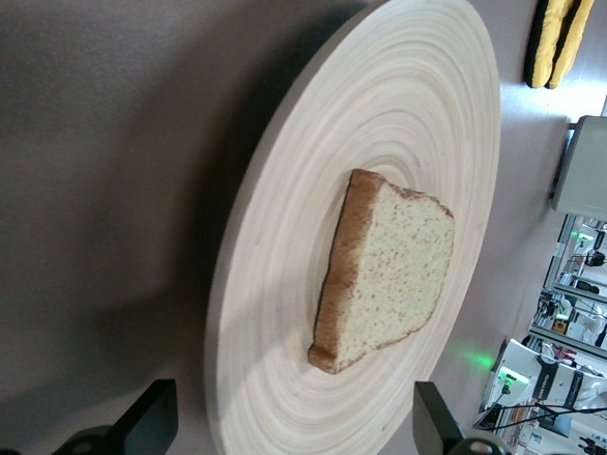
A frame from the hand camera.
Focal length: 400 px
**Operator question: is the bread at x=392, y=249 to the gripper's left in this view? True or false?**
False.

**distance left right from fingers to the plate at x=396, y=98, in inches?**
2.0 in right.

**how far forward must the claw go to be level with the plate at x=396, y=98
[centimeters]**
6.7 cm.

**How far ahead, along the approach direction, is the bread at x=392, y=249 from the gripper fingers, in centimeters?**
9.2 cm.

